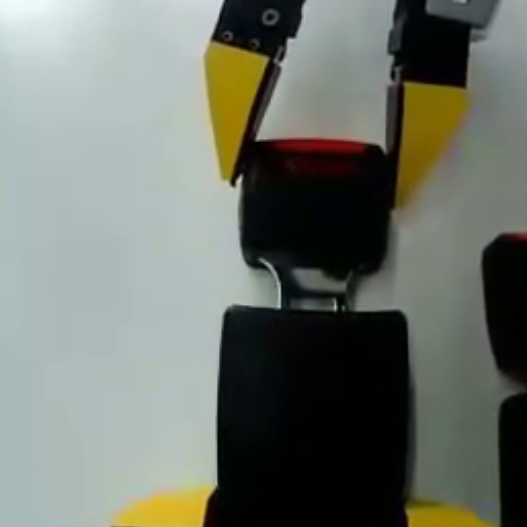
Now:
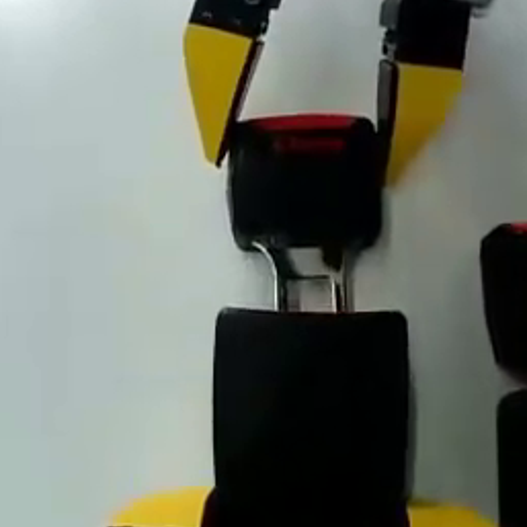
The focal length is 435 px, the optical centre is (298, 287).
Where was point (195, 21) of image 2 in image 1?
[217, 39]
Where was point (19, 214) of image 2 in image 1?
[33, 218]
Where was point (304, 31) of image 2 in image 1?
[316, 54]
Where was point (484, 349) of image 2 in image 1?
[486, 354]
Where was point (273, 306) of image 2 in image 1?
[280, 311]
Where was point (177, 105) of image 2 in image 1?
[190, 120]
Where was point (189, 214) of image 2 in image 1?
[200, 222]
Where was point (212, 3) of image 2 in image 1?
[233, 23]
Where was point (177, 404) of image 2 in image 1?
[183, 405]
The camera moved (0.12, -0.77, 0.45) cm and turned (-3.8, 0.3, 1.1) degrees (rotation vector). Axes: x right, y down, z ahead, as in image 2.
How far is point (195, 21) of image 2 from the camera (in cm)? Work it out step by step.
Match in image 1: (217, 39)
Lens distortion: too large to triangulate
Estimated depth ≈ 11.2 cm
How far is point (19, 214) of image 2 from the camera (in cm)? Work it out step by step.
Match in image 1: (33, 218)
Lens distortion: too large to triangulate
Estimated depth ≈ 15.2 cm
